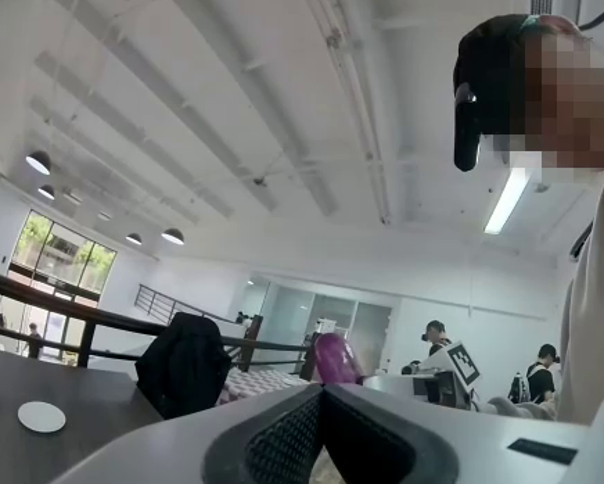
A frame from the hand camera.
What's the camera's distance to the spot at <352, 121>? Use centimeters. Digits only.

212

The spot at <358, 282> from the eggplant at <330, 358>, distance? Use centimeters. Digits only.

340

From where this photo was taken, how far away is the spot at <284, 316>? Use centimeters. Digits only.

531

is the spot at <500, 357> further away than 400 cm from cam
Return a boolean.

false

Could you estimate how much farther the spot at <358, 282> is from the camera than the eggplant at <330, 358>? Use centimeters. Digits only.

323

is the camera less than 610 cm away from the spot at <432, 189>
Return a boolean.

true

